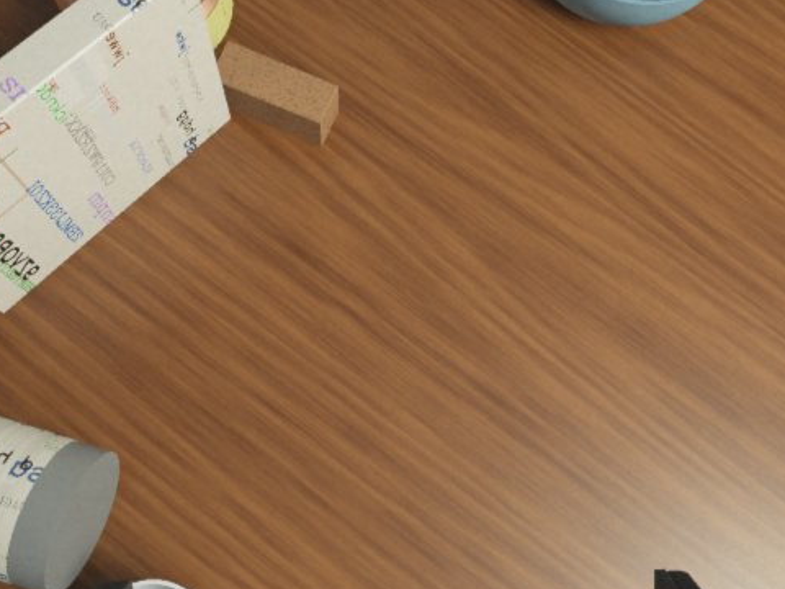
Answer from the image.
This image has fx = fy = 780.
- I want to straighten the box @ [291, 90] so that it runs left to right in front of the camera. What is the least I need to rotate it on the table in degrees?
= 22
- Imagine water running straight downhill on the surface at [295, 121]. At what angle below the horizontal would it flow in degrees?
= 89
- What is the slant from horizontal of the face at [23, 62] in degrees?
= 0
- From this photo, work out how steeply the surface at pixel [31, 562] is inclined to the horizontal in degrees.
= 35
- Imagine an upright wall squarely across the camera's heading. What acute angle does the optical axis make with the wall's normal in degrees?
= 72
